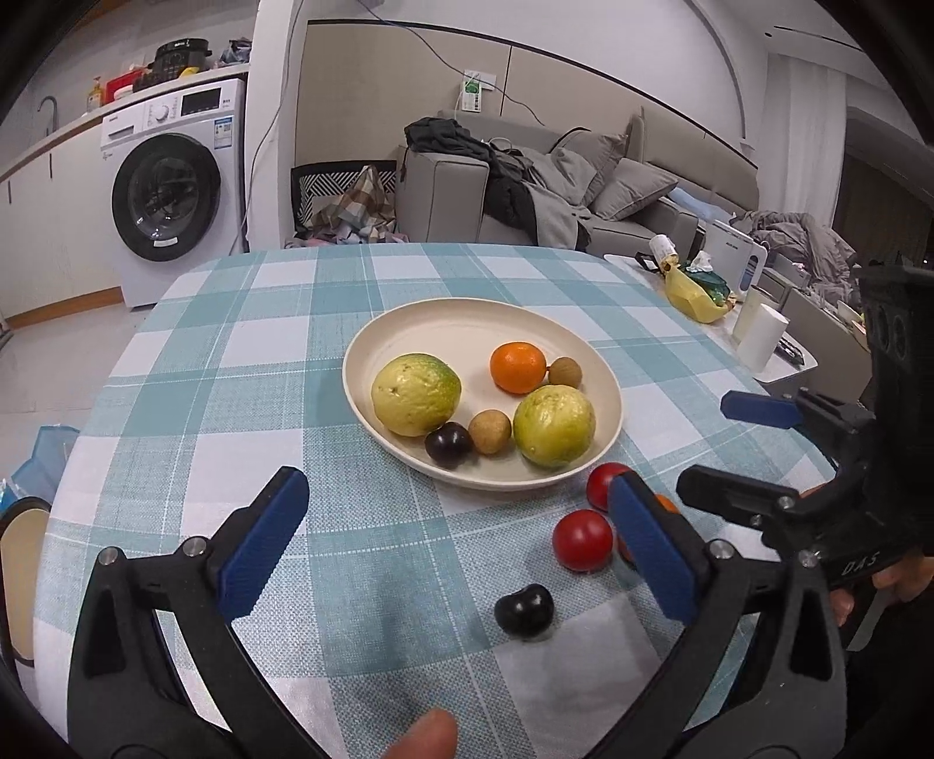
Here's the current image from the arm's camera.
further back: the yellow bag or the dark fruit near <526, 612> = the yellow bag
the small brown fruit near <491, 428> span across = 2.4cm
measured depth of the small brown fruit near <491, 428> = 20.2cm
